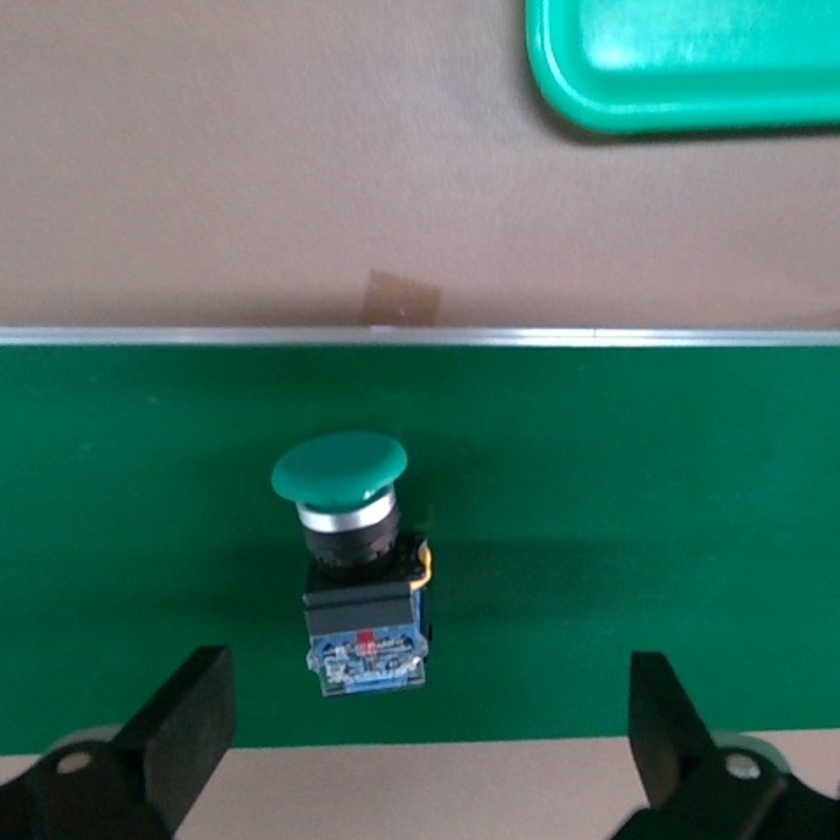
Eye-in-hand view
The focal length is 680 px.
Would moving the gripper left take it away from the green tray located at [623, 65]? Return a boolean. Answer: True
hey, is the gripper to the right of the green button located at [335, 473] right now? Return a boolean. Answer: True
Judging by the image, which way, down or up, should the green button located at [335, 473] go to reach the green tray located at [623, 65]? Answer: Up
